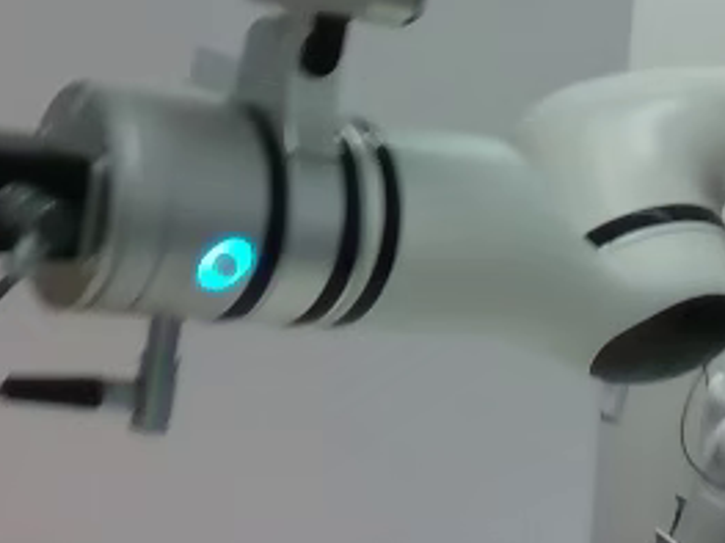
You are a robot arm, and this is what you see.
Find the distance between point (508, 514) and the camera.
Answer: 33 inches
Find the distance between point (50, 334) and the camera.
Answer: 34 inches
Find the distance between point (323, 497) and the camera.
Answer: 34 inches
